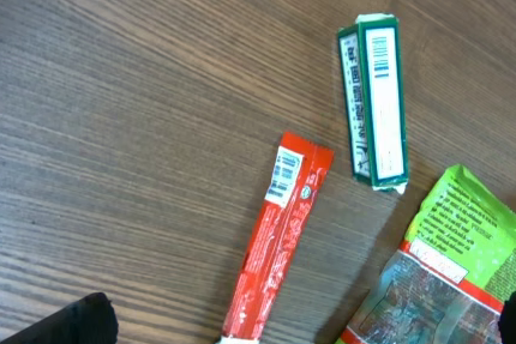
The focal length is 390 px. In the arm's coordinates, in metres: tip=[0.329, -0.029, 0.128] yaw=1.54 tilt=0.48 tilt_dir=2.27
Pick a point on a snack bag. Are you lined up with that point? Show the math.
Snack bag: at (418, 343)
Going straight down, the gripper lands at: (221, 199)
Error right in the image ~ 0.129 m
Error up in the image ~ -0.106 m
Image right, in the arm's axes = (cos(yaw), sin(yaw)) = (cos(1.54), sin(1.54)) = (0.031, 1.000)
Image up, in the arm's axes = (-sin(yaw), cos(yaw)) = (-1.000, 0.031)
Move = error right * image right + error up * image up = 0.129 * (0.031, 1.000) + (-0.106) * (-1.000, 0.031) = (0.110, 0.126) m
Target = tip + move = (0.329, -0.029) + (0.110, 0.126) = (0.439, 0.097) m
Length of the move = sqrt(0.110**2 + 0.126**2) = 0.167 m
Lined up (within 0.02 m)? 0.167 >= 0.02, so no
